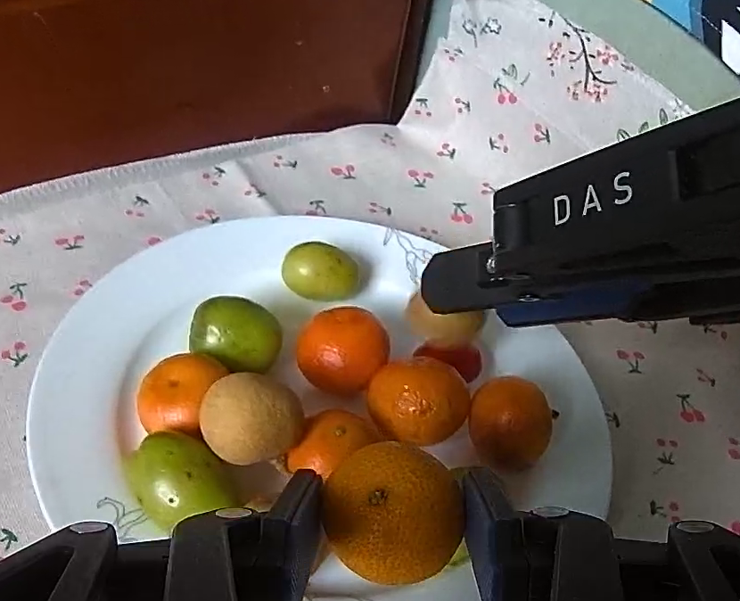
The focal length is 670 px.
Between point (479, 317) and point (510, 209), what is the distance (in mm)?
119

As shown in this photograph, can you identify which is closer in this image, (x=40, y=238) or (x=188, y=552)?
(x=188, y=552)

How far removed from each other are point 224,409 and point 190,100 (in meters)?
0.201

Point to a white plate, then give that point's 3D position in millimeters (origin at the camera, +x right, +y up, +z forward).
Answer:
[86,333], at (-106, -11, 232)

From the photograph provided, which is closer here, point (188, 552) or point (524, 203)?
point (188, 552)

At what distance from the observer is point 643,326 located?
307 millimetres

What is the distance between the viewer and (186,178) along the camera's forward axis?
0.334 metres

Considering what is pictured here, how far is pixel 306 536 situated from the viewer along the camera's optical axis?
119 mm

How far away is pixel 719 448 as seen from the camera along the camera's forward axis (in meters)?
0.250

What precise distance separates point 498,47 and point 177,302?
0.732 feet

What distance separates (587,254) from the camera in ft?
0.389

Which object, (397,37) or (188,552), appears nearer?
(188,552)

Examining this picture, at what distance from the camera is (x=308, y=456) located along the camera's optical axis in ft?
0.635

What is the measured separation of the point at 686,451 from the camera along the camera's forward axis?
24.7 centimetres

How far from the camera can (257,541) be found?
0.103 metres

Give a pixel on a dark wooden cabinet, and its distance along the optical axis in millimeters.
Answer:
[40, 20], 246 millimeters

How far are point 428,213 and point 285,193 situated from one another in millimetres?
76

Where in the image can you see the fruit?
(440, 324)

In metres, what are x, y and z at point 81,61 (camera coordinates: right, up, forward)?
(-0.133, 0.110, 0.273)

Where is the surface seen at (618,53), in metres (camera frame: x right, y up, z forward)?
(0.119, 0.121, 0.292)
